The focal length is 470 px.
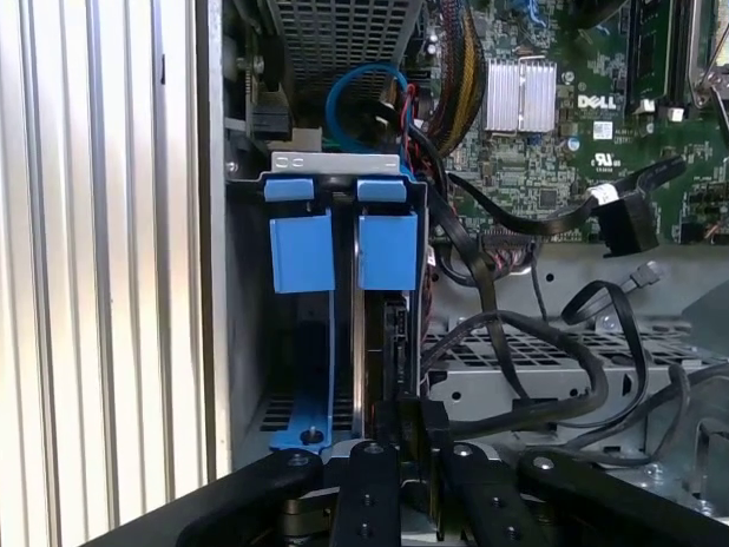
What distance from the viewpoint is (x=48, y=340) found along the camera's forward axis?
315 mm

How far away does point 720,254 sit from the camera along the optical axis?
1.065 feet

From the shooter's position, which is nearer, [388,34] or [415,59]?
[388,34]

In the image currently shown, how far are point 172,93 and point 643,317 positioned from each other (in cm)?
35.7

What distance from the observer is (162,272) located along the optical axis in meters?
0.316

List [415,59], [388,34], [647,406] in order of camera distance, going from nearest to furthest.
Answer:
1. [388,34]
2. [647,406]
3. [415,59]

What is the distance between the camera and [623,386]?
0.233 m

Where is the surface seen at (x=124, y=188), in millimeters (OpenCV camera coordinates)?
(-159, -57, 309)

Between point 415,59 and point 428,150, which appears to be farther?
point 415,59

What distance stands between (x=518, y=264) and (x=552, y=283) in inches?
1.12

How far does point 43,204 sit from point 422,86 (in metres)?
0.257

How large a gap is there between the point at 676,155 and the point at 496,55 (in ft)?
0.457

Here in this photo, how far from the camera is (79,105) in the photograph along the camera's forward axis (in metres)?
0.303

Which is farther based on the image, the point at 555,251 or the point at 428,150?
the point at 555,251

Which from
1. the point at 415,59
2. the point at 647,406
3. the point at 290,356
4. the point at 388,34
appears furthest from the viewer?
the point at 290,356

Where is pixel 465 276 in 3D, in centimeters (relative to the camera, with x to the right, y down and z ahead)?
(6.5, 0.2, 30.2)

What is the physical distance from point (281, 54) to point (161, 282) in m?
0.189

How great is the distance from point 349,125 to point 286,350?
15.5cm

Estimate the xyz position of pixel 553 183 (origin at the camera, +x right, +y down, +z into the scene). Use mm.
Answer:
(124, -59, 303)

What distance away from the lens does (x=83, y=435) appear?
32.2 cm

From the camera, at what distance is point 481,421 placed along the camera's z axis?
227 mm

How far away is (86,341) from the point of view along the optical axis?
1.038 feet

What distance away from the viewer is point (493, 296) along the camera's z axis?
20.7 cm
